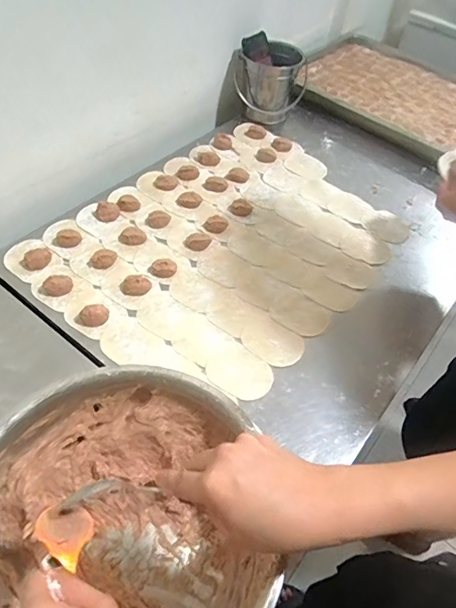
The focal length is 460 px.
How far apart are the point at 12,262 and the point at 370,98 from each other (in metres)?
0.898

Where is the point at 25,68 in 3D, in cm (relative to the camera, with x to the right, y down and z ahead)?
(-34.8, -40.4, 79.1)

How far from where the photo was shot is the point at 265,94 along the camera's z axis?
101.9 cm

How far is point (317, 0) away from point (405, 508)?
130.1 cm

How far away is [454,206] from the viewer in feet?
2.190

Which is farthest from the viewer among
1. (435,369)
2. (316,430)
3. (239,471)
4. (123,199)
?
(435,369)

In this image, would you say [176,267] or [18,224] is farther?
[18,224]

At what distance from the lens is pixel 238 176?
89.6 centimetres

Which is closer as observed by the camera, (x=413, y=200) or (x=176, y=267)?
(x=176, y=267)

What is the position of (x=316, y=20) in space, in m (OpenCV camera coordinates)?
(0.238, -0.759, 1.236)

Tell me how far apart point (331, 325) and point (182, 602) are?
406mm

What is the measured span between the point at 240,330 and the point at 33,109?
21.08 inches

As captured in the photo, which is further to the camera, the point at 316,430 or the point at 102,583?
the point at 316,430

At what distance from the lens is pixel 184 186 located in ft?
2.874

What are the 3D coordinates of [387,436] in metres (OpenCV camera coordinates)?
(0.519, 0.430, 1.498)

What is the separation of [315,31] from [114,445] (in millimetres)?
1228

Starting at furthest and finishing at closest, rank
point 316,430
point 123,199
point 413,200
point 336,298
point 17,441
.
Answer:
point 413,200
point 123,199
point 336,298
point 316,430
point 17,441

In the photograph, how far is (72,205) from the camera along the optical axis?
884 millimetres

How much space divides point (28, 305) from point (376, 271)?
0.556 meters

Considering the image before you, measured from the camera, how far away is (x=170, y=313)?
0.683 metres

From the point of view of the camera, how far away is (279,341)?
0.665 meters

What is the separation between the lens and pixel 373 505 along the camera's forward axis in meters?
0.293

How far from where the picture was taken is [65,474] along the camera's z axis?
473 mm
